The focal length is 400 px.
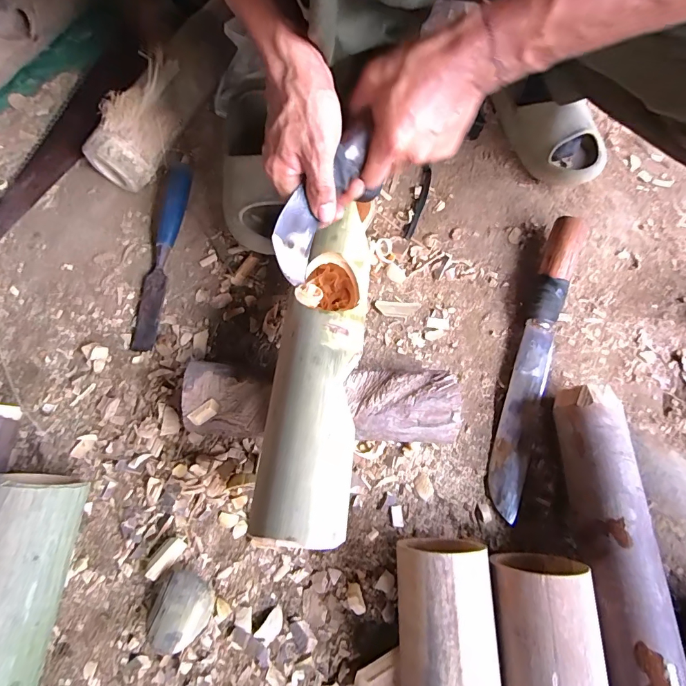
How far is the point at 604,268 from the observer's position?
19.72 inches

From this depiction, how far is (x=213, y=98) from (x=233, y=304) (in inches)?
11.82

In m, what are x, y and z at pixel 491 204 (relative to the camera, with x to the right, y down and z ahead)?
(0.192, -0.180, 0.520)

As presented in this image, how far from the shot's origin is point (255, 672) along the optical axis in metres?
0.370

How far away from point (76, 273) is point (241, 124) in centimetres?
27.0

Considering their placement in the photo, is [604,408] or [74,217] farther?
[74,217]

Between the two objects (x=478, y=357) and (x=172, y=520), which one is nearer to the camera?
(x=172, y=520)

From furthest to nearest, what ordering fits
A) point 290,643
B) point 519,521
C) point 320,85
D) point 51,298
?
point 51,298, point 519,521, point 290,643, point 320,85

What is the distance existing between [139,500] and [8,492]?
111 millimetres

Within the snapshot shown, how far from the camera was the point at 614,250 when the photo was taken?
0.507 meters

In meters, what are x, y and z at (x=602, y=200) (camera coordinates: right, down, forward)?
(0.342, -0.188, 0.531)

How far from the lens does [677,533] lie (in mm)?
409

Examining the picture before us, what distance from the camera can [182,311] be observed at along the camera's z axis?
18.48 inches

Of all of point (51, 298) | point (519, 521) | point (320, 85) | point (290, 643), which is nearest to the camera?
point (320, 85)

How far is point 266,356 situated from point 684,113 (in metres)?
0.450

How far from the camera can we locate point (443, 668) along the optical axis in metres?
0.309

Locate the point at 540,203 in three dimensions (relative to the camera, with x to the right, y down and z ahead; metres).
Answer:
(0.255, -0.180, 0.520)

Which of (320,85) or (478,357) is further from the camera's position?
(478,357)

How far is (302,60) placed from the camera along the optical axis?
28.1cm

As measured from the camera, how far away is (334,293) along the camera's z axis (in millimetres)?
415

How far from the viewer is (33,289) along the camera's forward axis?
47.3cm

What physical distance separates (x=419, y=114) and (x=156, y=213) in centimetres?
35.9

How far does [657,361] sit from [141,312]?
59.8cm
